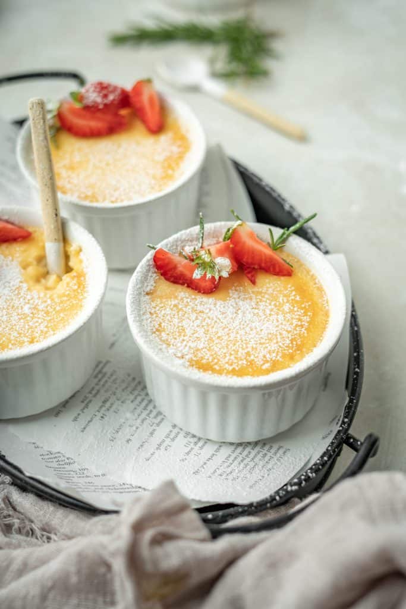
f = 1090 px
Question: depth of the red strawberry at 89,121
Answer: From the viewpoint of this photo, the red strawberry at 89,121 is 0.573 m away.

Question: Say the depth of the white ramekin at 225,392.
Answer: The camera sees the white ramekin at 225,392 at a depth of 0.471 m.

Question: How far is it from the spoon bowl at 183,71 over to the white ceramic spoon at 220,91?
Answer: The Euclidean distance from the spoon bowl at 183,71 to the white ceramic spoon at 220,91 measures 0.031 m.

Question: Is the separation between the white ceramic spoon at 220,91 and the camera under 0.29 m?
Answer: no

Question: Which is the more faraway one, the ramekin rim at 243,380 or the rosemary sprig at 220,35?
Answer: Comparing the rosemary sprig at 220,35 and the ramekin rim at 243,380, the more distant object is the rosemary sprig.

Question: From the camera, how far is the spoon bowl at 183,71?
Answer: Along the camera's viewing axis, the spoon bowl at 183,71 is 0.700 m out.

